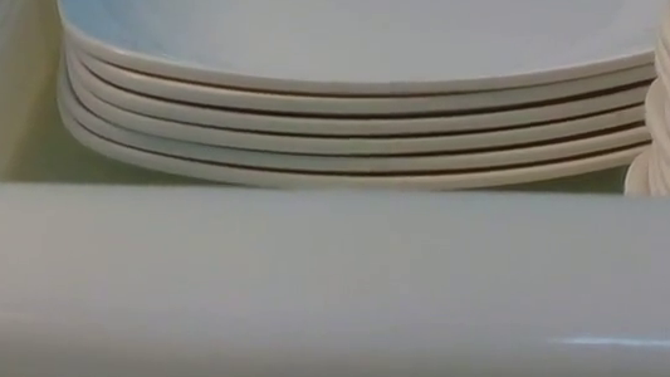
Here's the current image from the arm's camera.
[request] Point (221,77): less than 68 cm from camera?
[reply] yes
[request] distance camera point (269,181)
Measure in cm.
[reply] 35.7 cm
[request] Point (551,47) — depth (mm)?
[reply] 395 mm
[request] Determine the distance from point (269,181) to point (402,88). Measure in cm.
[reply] 5.2 cm
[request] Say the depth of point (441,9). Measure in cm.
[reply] 42.0 cm
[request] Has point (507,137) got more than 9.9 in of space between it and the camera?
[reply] yes
